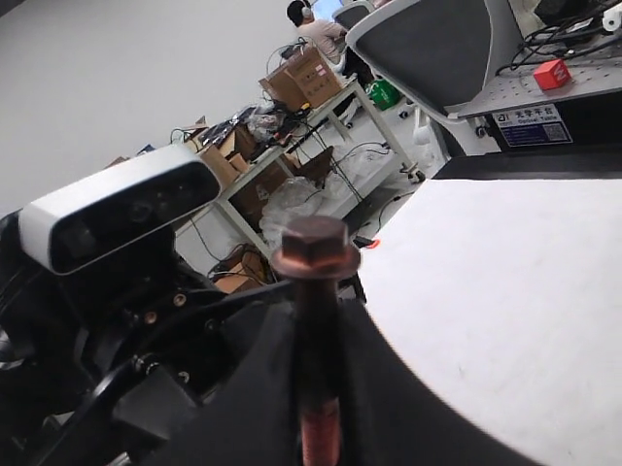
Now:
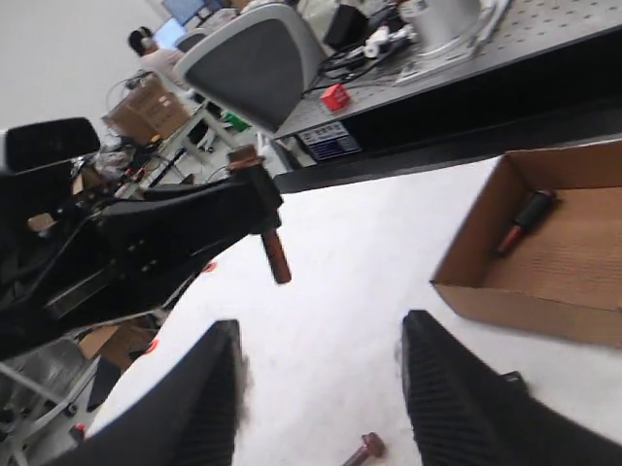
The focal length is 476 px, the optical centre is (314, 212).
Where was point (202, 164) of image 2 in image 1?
[343, 137]
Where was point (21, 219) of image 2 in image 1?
moved
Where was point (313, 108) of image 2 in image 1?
[513, 86]
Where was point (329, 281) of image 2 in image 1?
[541, 291]
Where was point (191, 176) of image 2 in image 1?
[332, 147]
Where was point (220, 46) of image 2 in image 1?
[401, 12]
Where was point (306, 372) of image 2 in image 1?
[510, 395]
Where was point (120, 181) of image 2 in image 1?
[268, 143]
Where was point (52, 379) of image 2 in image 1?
hidden
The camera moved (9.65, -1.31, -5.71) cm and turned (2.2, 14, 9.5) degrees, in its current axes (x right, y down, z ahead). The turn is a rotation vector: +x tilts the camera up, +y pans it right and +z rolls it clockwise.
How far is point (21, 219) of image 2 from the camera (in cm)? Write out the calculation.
In image 1: it moved, so can't triangulate
Depth by eye ≈ 24.4 cm
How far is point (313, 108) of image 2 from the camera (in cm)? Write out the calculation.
In image 1: (513, 86)
Lens distortion: small
With the camera's turn undone = (513, 86) rotated by (-2.2, -14, -9.5) degrees = (366, 93)
Disparity in x = 366 − 313 = 53 px
Pixels from centre = 366 − 314 = 52 px
Depth = (focal length × move right − pixels from centre × move ahead) / disparity = (476 × 9.65 − 52 × (-5.71)) / 53 = (4593.4 − (-296.92)) / 53 = 4890.32 / 53 = 92.3 cm
